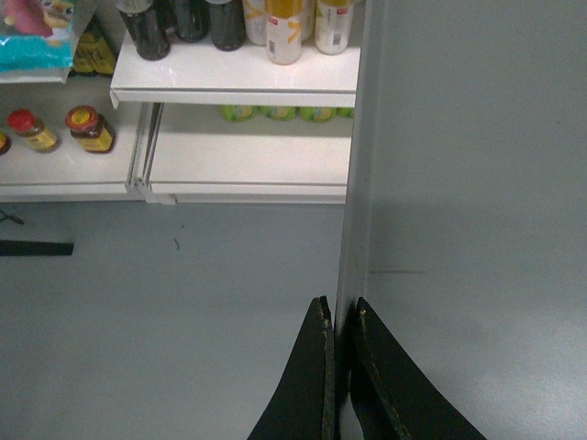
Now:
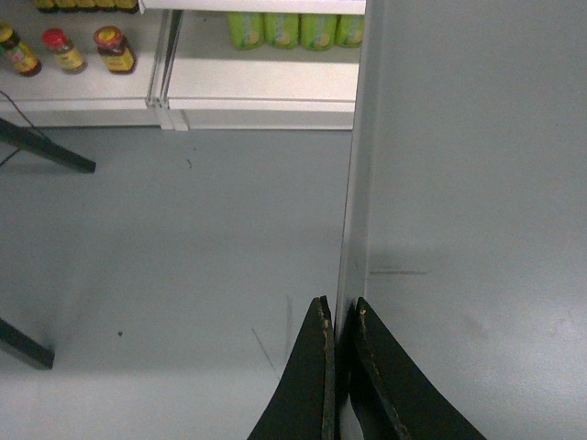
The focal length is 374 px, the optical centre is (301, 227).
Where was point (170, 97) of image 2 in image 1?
[152, 181]
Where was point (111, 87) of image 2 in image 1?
[88, 168]
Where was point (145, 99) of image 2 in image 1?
[125, 183]
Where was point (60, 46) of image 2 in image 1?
[29, 129]
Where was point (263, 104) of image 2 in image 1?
[257, 187]
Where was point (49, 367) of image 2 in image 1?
out of view
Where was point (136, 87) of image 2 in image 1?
[116, 168]
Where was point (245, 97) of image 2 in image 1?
[236, 180]
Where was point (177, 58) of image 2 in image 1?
[161, 132]
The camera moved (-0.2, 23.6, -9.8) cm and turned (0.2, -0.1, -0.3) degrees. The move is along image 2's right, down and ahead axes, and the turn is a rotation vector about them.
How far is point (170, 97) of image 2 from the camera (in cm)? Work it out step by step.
Same point in image 1: (152, 181)
Lens distortion: small
With the camera's turn undone = (152, 181) rotated by (-0.2, 0.1, 0.3) degrees = (153, 182)
Shift in y = 182 - 97 = 85 px
Pixels from centre = 182 - 227 = -45 px
Depth = (focal length · move down - pixels from centre · move ahead) / shift = (374 · 23.6 - (-45) · (-9.8)) / 85 = (8826.4 - 441) / 85 = 8385.4 / 85 = 98.7 cm
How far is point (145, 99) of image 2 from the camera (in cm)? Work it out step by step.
Same point in image 1: (125, 183)
Lens distortion: small
With the camera's turn undone = (125, 183) rotated by (-0.2, 0.1, 0.3) degrees = (126, 183)
Shift in y = 183 - 99 = 84 px
Pixels from centre = 183 - 227 = -44 px
Depth = (focal length · move down - pixels from centre · move ahead) / shift = (374 · 23.6 - (-44) · (-9.8)) / 84 = (8826.4 - 431.2) / 84 = 8395.2 / 84 = 99.9 cm
